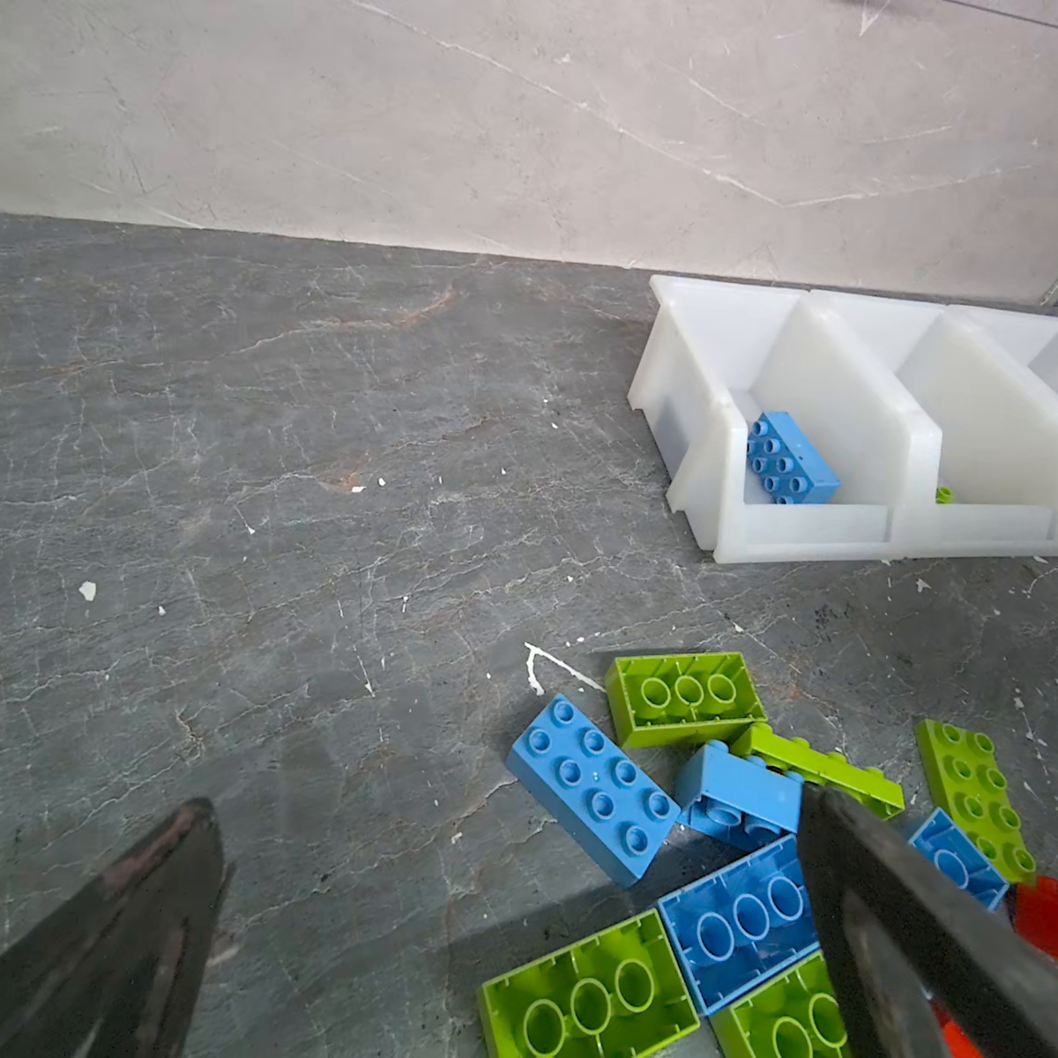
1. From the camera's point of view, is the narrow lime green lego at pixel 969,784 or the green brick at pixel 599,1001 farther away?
The narrow lime green lego.
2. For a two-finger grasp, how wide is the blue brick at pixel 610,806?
1.4 in.
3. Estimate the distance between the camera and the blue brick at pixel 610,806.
8.9 in.
